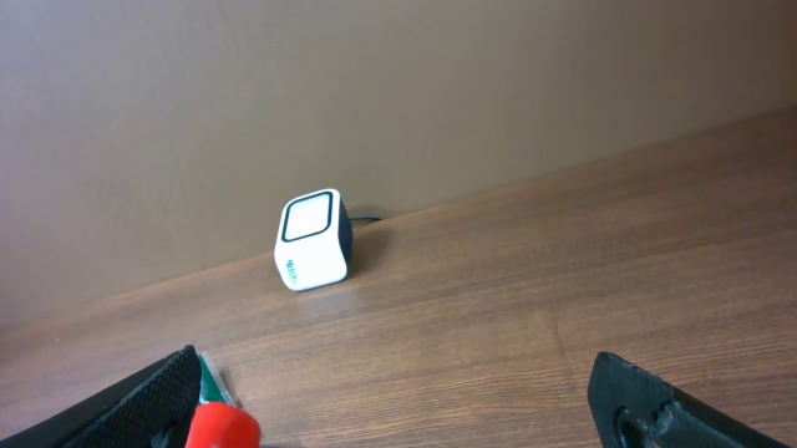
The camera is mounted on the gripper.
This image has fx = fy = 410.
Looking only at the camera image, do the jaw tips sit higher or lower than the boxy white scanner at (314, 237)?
In the camera image, the jaw tips appear lower than the boxy white scanner at (314, 237).
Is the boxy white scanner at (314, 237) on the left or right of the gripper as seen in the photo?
Left, judging by the image.
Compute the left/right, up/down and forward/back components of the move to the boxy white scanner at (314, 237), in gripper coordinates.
Move the gripper 10.3 centimeters to the left, 15.6 centimeters down and 38.2 centimeters forward.
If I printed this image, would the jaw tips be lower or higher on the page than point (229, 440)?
In the image, the jaw tips appear higher than point (229, 440).
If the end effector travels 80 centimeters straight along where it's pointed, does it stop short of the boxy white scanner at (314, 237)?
No
